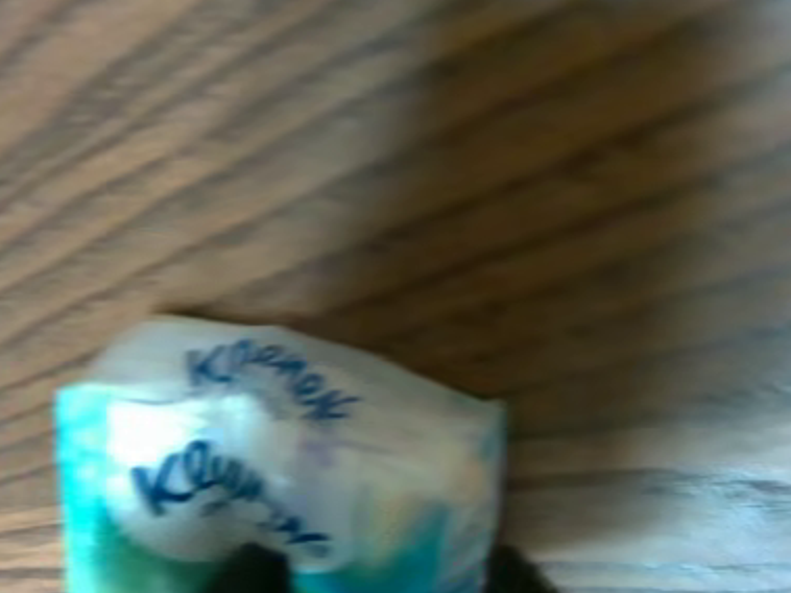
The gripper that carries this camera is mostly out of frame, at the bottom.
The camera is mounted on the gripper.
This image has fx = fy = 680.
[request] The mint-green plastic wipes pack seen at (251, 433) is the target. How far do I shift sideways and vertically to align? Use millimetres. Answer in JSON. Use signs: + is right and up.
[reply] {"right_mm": -14, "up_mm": 25}
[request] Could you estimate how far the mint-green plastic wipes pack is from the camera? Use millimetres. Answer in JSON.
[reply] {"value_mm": 83}
